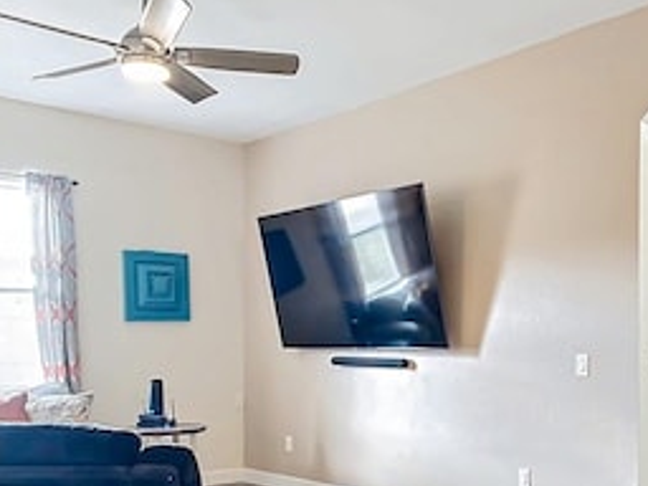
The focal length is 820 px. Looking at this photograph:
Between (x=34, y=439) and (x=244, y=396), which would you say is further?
(x=244, y=396)

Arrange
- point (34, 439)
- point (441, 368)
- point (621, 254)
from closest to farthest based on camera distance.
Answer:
point (34, 439)
point (621, 254)
point (441, 368)

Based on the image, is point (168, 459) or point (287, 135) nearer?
point (168, 459)

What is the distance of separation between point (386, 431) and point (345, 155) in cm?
210

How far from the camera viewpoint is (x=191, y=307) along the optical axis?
7004mm

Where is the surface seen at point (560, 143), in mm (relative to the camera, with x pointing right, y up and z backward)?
(1393, 571, -4772)

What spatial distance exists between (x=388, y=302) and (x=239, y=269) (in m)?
2.19

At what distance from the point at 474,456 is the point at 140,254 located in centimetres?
321

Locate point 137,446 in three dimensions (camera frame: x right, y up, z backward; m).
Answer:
(-0.54, -0.60, -2.39)

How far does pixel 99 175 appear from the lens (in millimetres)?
6630

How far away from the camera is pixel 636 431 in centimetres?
418

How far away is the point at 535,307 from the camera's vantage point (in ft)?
15.8

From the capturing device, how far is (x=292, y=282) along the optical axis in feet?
20.6

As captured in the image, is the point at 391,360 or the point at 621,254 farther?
the point at 391,360

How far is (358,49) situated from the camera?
5.07 m

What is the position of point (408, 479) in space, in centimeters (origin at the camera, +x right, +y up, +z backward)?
(60, -167, -555)

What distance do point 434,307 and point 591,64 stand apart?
173cm

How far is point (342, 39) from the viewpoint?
4.91 meters

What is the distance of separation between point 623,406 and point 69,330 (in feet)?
13.2

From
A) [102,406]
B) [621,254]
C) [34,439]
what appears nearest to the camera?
[34,439]

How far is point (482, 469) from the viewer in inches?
198

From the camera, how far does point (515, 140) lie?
199 inches

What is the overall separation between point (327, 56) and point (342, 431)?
108 inches
